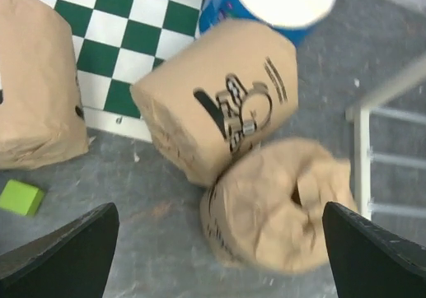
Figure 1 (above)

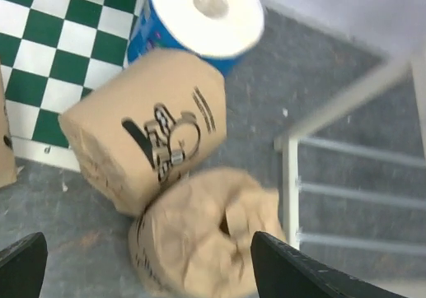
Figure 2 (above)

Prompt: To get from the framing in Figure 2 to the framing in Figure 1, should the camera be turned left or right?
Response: Left.

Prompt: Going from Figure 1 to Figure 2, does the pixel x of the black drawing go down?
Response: Yes.

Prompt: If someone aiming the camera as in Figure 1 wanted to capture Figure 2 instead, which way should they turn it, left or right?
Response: Right.

